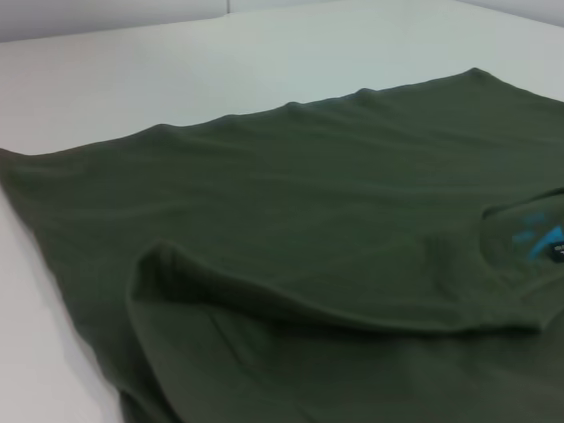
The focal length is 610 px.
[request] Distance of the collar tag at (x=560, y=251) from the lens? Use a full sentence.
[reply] The z-distance from the camera to the collar tag at (x=560, y=251) is 38.1cm.
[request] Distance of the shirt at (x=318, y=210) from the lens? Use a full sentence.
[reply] The z-distance from the camera to the shirt at (x=318, y=210) is 41.9cm.
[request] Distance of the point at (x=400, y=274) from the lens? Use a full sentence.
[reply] The z-distance from the camera to the point at (x=400, y=274) is 35.6cm.
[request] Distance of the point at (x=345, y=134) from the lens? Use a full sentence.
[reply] The z-distance from the camera to the point at (x=345, y=134) is 53.8cm.
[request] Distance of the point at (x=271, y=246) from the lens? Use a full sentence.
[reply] The z-distance from the camera to the point at (x=271, y=246) is 37.9cm.
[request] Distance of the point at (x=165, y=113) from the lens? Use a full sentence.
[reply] The z-distance from the camera to the point at (x=165, y=113) is 58.0cm.
